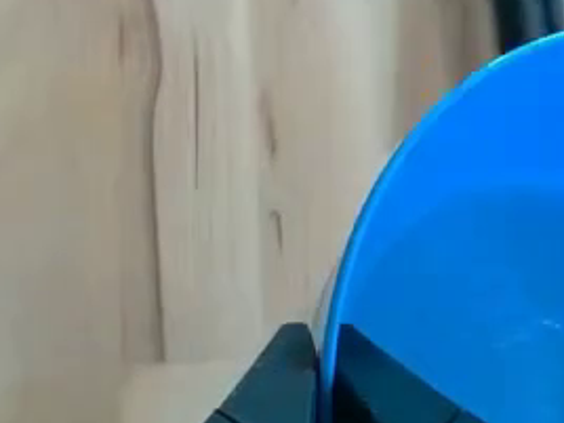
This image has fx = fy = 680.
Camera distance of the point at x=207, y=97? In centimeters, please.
23.1cm
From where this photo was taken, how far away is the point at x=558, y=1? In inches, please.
10.3in
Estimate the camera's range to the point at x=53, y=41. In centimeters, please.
22.4cm
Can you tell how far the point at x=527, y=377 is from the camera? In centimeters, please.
13.6cm
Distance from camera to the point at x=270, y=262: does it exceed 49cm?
no
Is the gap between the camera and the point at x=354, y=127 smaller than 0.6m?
yes
